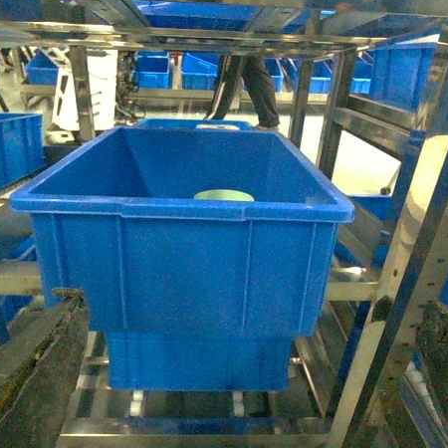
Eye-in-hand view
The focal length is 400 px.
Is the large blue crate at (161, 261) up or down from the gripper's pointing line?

Down.

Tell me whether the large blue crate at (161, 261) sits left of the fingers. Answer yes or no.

Yes.

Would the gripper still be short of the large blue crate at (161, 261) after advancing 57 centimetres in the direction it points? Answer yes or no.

No.

